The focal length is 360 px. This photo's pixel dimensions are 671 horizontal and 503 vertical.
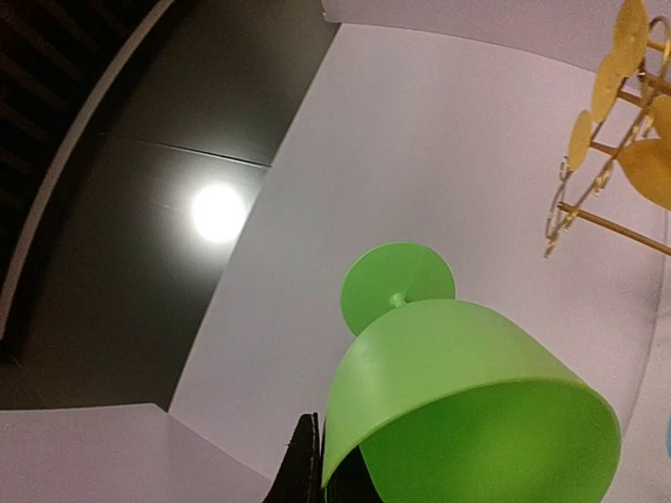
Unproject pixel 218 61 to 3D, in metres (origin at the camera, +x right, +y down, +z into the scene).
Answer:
(-0.372, -0.638, 1.087)

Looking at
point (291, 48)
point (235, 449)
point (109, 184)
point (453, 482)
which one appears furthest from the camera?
point (109, 184)

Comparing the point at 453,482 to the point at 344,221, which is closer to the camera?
the point at 453,482

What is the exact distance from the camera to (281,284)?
29.17 inches

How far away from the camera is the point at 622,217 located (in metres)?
0.571

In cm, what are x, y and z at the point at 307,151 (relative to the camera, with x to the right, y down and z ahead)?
(-4.3, -22.2, 82.3)

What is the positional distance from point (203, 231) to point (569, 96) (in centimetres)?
99.2

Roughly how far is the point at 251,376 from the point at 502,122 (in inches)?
30.81

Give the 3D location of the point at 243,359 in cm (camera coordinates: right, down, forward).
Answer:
(-17.3, 24.1, 71.3)

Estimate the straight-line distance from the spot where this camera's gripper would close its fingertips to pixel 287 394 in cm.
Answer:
62.7

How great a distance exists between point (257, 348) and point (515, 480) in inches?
26.05

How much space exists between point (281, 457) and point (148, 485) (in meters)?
0.283

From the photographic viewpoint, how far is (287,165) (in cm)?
82.6

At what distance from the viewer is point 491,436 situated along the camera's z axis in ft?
0.370

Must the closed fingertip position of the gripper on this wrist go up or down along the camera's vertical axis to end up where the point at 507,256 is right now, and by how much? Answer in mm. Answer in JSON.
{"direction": "up", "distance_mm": 32}

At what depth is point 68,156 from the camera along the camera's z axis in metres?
1.207

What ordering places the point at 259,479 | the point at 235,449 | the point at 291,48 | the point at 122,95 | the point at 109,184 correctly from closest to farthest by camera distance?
the point at 259,479
the point at 235,449
the point at 291,48
the point at 109,184
the point at 122,95

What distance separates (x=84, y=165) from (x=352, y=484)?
1505mm

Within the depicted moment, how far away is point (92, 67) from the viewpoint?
120.6 centimetres

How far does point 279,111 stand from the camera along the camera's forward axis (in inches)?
36.79

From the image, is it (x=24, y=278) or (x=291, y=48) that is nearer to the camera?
(x=291, y=48)

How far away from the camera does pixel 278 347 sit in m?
0.701

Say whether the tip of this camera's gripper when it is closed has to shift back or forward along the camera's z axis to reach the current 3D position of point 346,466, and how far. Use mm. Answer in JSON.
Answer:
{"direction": "back", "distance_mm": 27}

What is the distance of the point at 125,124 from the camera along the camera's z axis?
114.6 centimetres

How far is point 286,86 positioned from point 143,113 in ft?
1.918

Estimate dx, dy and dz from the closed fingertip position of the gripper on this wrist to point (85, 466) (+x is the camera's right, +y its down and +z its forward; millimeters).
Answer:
(-364, 283, 289)

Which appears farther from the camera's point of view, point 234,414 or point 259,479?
point 234,414
